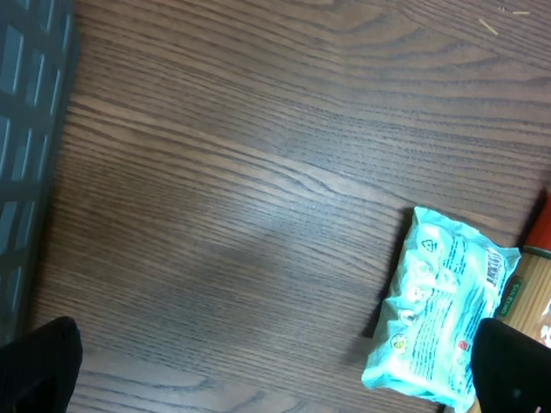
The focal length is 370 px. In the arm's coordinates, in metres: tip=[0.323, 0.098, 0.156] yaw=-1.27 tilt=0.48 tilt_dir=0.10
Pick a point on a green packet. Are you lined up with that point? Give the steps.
Green packet: pixel (455, 267)
Where the gripper would land: (245, 257)
Offset right in the picture ≈ 0.139 m
Offset up in the picture ≈ -0.003 m
Picture right, in the arm's axes = (cos(yaw), sin(yaw)) = (cos(-1.27), sin(-1.27)) = (0.296, -0.955)
Picture up, in the arm's axes = (-sin(yaw), cos(yaw)) = (0.955, 0.296)
Move = offset right × picture right + offset up × picture up = 0.139 × (0.296, -0.955) + (-0.003) × (0.955, 0.296) = (0.038, -0.134) m
Target = tip + move = (0.323, 0.098) + (0.038, -0.134) = (0.361, -0.036) m
Distance to move = √(0.038² + (-0.134)²) = 0.139 m
Lined up (within 0.02 m)? 0.139 ≥ 0.02, so no
